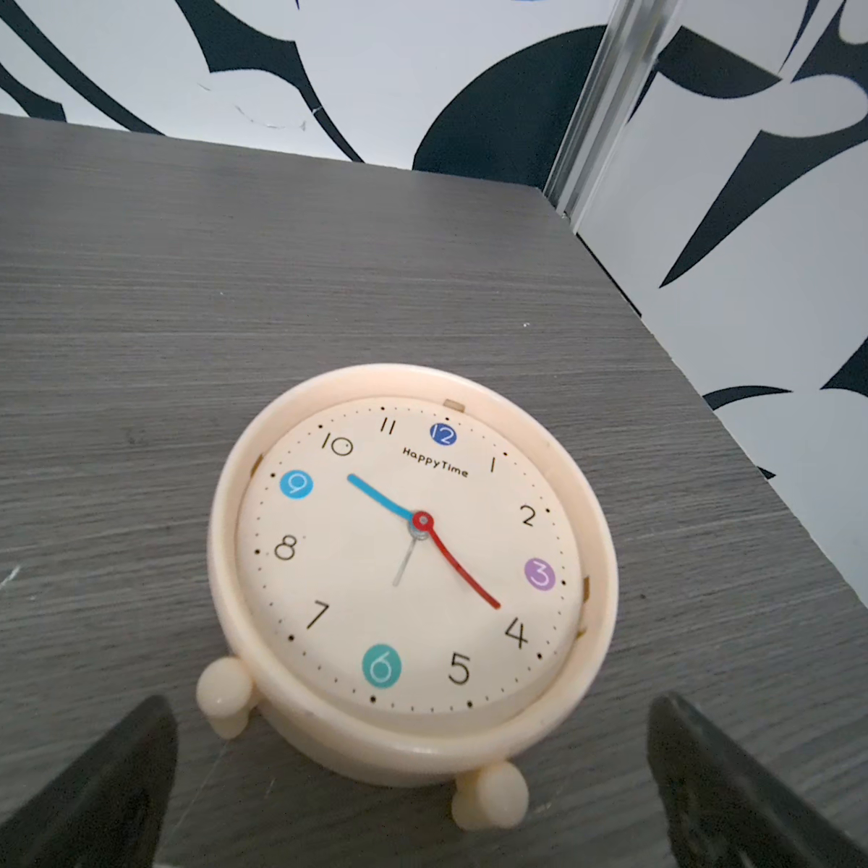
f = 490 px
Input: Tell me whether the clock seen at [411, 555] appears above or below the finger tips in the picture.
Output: Above
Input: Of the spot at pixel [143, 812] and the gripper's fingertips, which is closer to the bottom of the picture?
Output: The spot at pixel [143, 812]
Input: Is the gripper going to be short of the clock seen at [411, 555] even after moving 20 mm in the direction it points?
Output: Yes
